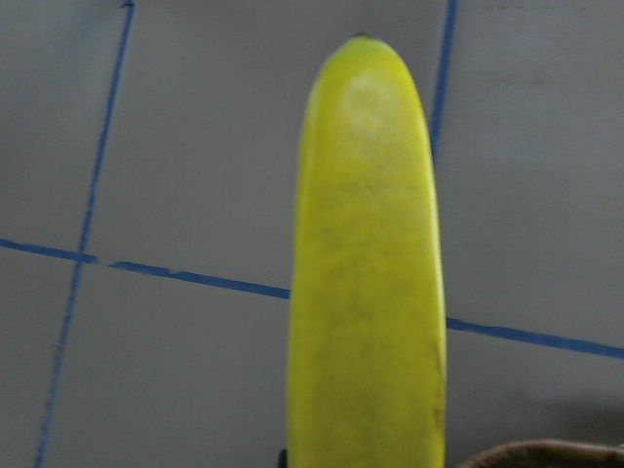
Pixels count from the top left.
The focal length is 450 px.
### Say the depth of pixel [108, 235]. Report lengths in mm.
546 mm.

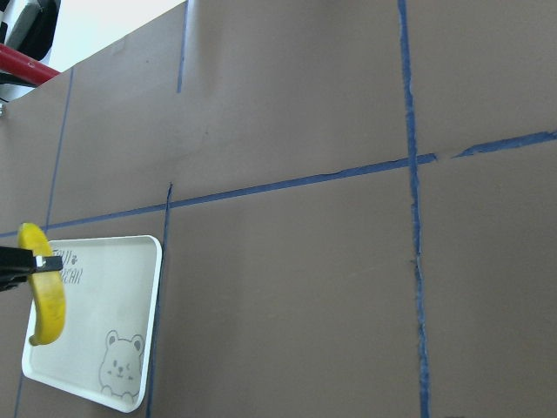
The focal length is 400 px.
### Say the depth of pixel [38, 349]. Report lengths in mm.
789 mm.

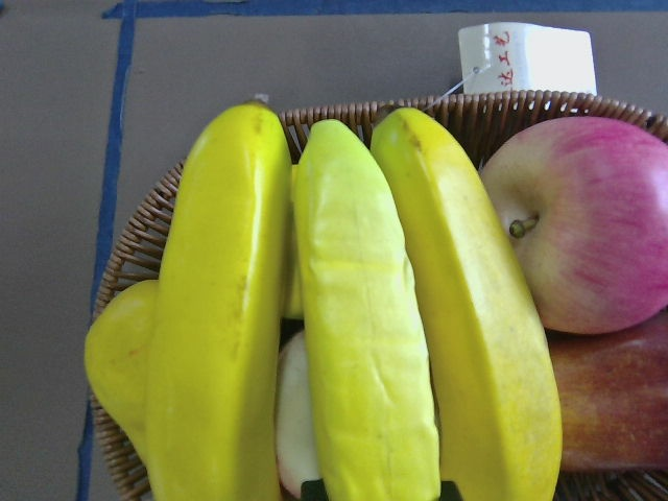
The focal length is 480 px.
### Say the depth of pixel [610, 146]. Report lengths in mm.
163 mm.

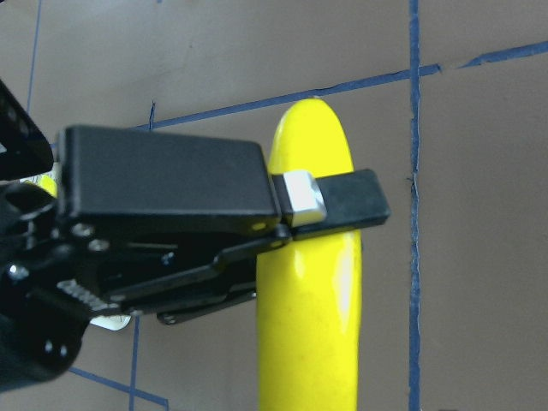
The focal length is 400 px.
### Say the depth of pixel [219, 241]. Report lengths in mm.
141 mm.

